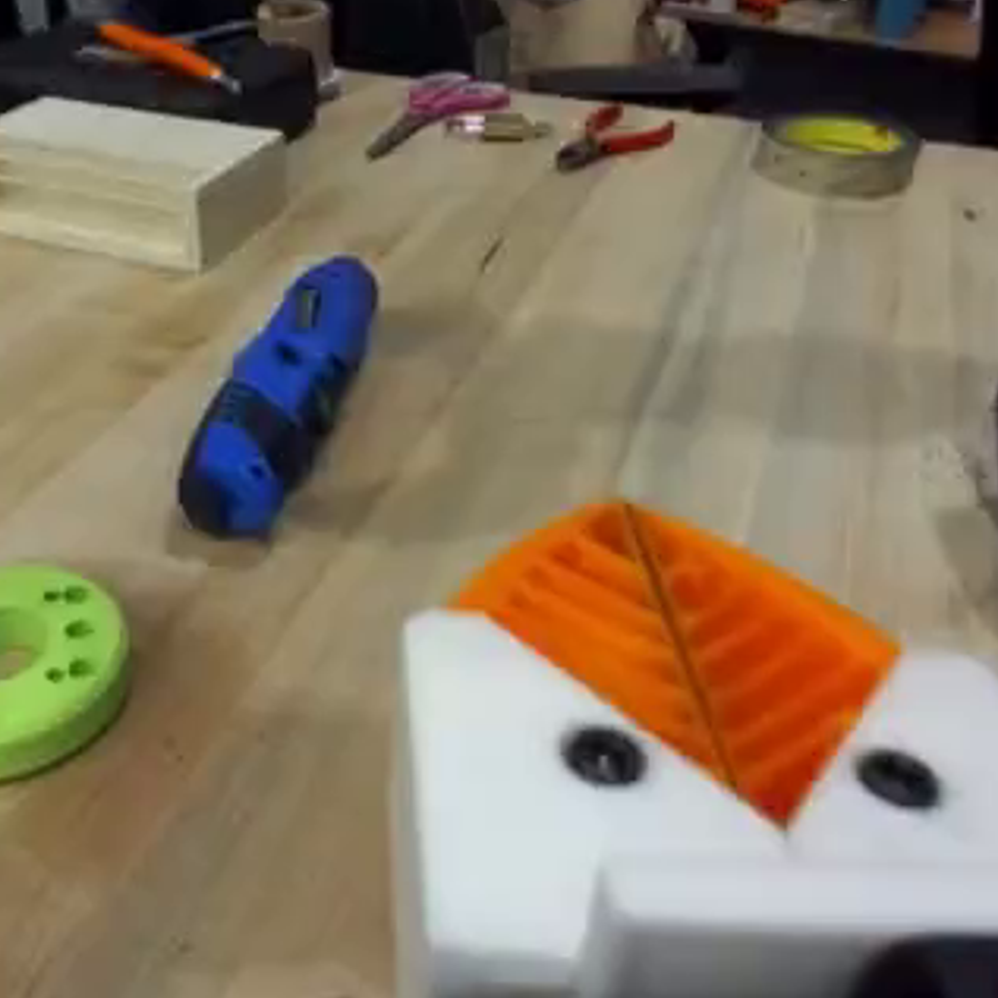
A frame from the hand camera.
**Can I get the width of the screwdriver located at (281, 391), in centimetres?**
5 centimetres

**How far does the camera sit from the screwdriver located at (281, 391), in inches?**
19 inches

